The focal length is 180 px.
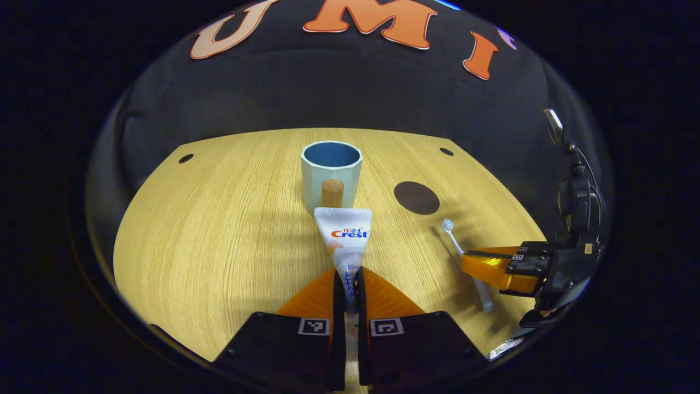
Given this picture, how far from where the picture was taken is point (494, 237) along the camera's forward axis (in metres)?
0.289

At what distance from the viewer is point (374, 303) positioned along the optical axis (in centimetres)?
8.9

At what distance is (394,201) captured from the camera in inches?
13.33

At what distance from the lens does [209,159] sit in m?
0.390

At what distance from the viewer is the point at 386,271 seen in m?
0.231

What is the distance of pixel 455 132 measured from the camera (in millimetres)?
601

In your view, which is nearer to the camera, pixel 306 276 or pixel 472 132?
pixel 306 276

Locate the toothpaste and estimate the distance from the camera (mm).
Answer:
(344, 236), 150 mm

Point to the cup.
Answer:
(331, 172)

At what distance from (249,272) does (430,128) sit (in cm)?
75.0

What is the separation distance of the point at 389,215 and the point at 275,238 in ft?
0.660

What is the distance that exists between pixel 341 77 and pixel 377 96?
0.137 m

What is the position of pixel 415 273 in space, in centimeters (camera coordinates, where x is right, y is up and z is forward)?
(10.2, -12.8, 23.3)

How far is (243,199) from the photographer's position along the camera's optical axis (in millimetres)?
297

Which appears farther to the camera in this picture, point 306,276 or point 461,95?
point 461,95

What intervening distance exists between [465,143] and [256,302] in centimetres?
94.9

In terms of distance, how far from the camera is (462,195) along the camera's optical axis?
0.390m

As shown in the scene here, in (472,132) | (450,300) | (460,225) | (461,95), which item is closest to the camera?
(450,300)

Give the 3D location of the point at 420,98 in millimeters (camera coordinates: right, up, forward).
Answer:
(250, 402, 478)
